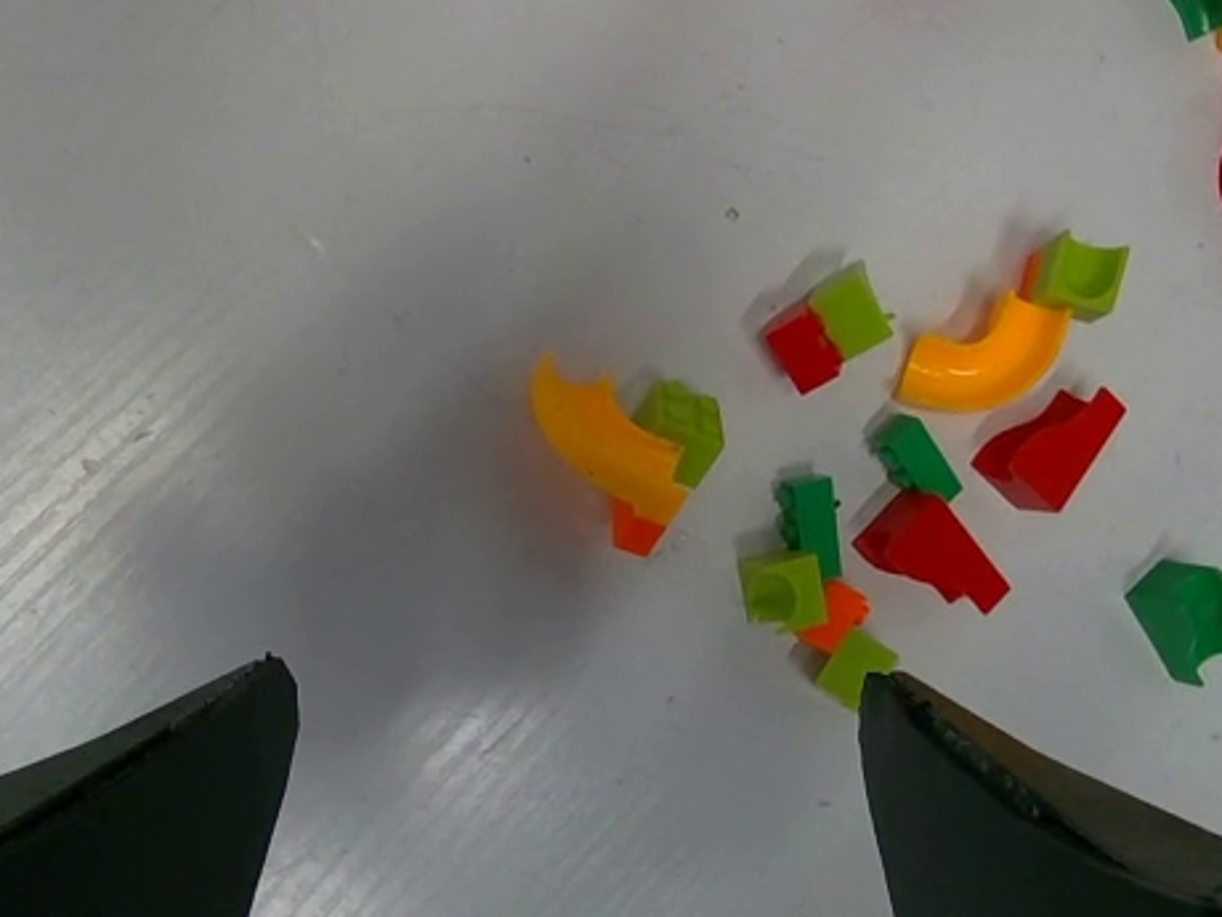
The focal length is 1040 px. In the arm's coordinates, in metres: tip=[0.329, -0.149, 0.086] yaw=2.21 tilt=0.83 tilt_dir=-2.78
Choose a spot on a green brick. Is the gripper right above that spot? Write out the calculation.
Green brick: at (681, 413)
Going straight down, the gripper lands at: (484, 614)
Error right in the picture ≈ 0.039 m
Error up in the picture ≈ 0.044 m
Picture right, in the arm's axes = (cos(yaw), sin(yaw)) = (cos(2.21), sin(2.21)) = (-0.597, 0.803)
Picture up, in the arm's axes = (-sin(yaw), cos(yaw)) = (-0.803, -0.597)
Move = error right · picture right + error up · picture up = 0.039 · (-0.597, 0.803) + 0.044 · (-0.803, -0.597) = (-0.059, 0.005) m
Goal = tip + move = (0.329, -0.149) + (-0.059, 0.005) = (0.270, -0.144) m
Length of the move = √((-0.059)² + 0.005²) = 0.059 m
Lined up (within 0.02 m)? 0.059 ≥ 0.02, so no
